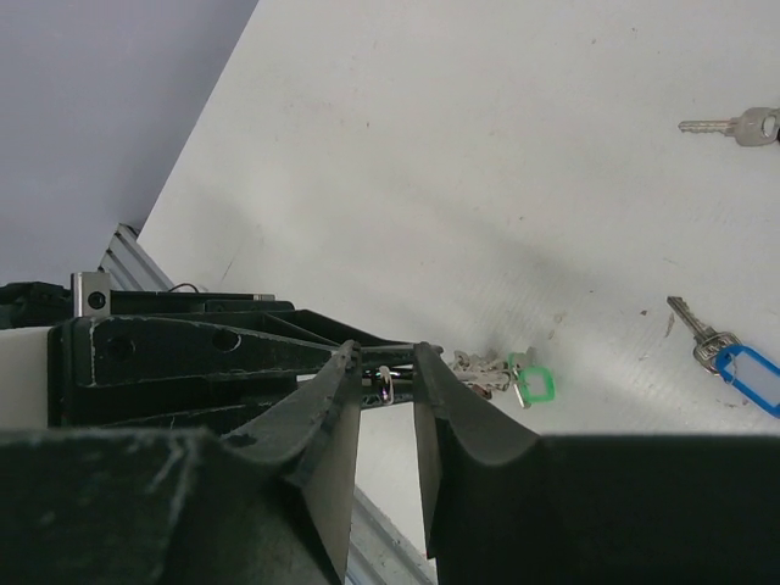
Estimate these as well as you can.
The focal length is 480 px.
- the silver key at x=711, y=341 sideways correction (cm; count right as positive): 19
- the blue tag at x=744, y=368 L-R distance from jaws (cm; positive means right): 20
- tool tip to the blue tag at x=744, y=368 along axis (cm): 6
